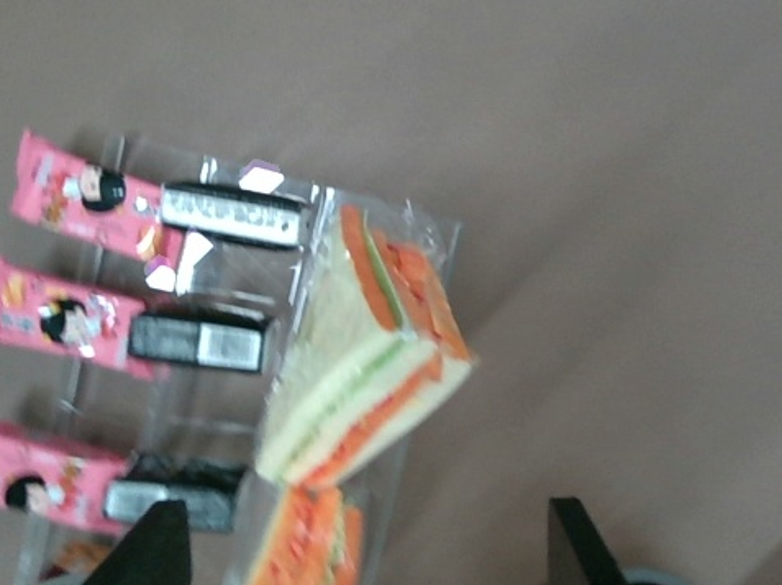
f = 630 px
If the gripper's fingertips can go 0.06m, is the twin near (374, 346) too far away to reach in a straight line?
A: Yes
B: No
A: Yes
Is the claw hovering to the left of the sandwich near (294, 584)?
A: Yes
B: No
B: No
Would the fingertips end up beyond the sandwich near (294, 584) if the gripper moved forward exactly 0.2m?
A: No
B: Yes
B: Yes
quick one: in the image, would the twin near (374, 346) go down or up to get to the sandwich near (294, 584)?
A: down
B: up
A: down
